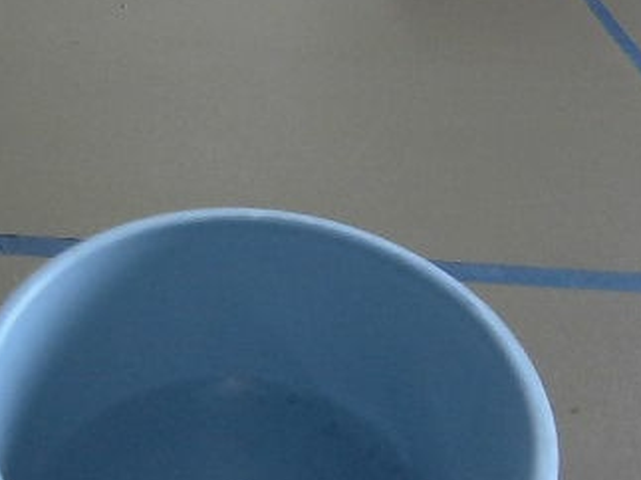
Does pixel column 272, row 123 appear closer to the camera than pixel column 612, row 391 in this picture? Return a boolean.
False
Nearer to camera: pixel column 370, row 411, or pixel column 582, row 62? Tell me briefly.
Pixel column 370, row 411, I think.
Distance of pixel column 582, row 62 relative to pixel column 22, row 441? Tell me briefly.
I get 39.9 cm.
Could you estimate how far pixel column 360, row 278 is from the camera? Tell me briefly.
Around 15.6 cm.
pixel column 22, row 441 or pixel column 175, row 173 nearer to camera
Tell me briefly.
That would be pixel column 22, row 441.
What's the distance between pixel column 175, row 173 and pixel column 370, row 411? Tell me briefly.
Roughly 20.1 cm in a straight line.
Tell me the distance between pixel column 272, row 123 and pixel column 612, row 391. Tell me briefly.
~17.3 cm
